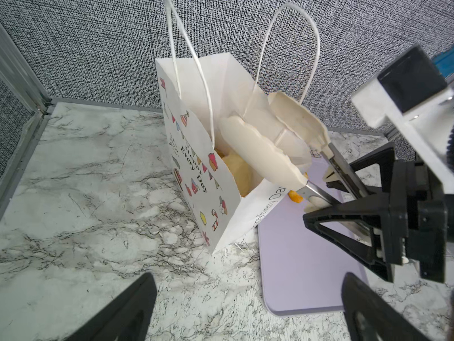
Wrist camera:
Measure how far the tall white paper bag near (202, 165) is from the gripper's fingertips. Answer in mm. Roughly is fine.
174 mm

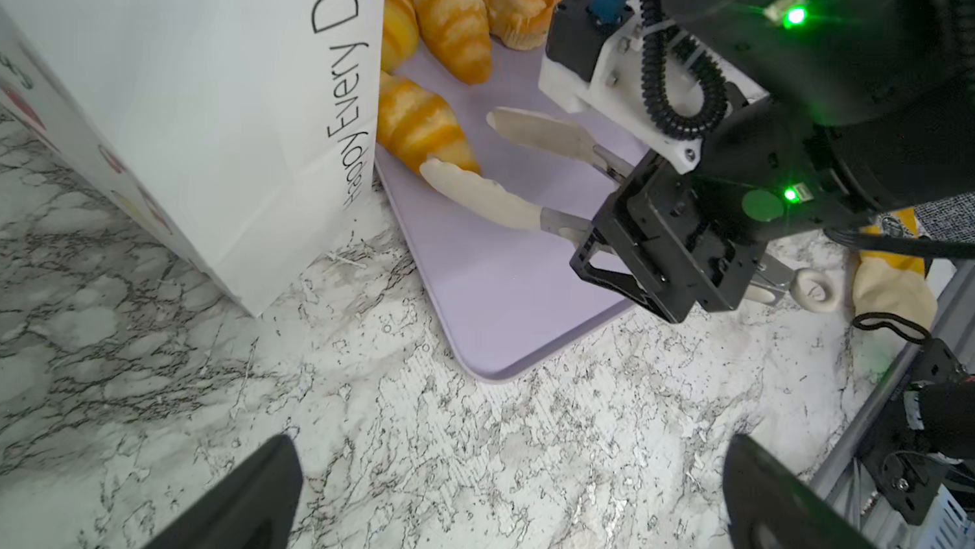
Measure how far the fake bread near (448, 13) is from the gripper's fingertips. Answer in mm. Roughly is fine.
370 mm

